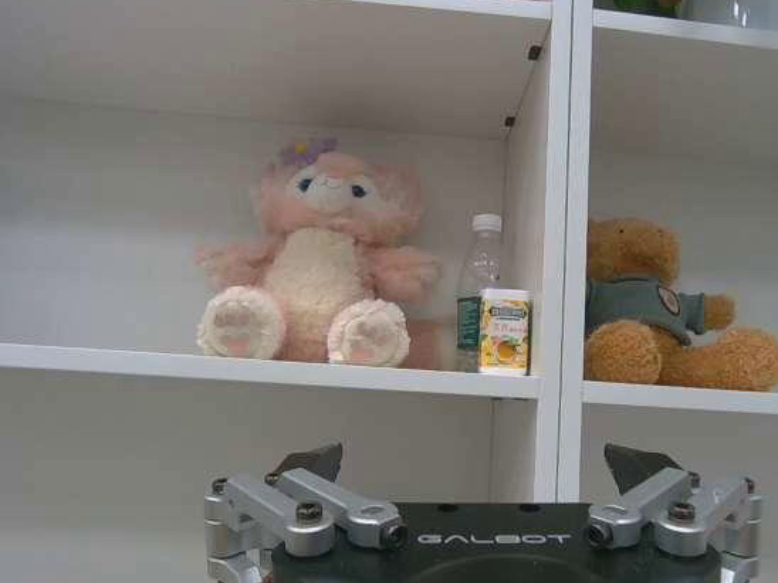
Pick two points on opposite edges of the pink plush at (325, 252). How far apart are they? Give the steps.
Physical span ~ 23.2 cm
Opposite edges: (203, 251), (429, 254)
Span in pixels = sqrt((429 - 203)**2 + (254 - 251)**2) = 226 px
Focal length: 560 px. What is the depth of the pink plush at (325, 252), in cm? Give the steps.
Distance = focal length * physical span / span in pixels = 560 * 23.2 / 226 = 57.5 cm
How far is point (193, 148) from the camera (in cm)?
70.3
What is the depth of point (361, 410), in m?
0.682
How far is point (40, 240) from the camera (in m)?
0.675
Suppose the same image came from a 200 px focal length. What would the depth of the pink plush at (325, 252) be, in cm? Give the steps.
Distance = focal length * physical span / span in pixels = 200 * 23.2 / 226 = 20.5 cm
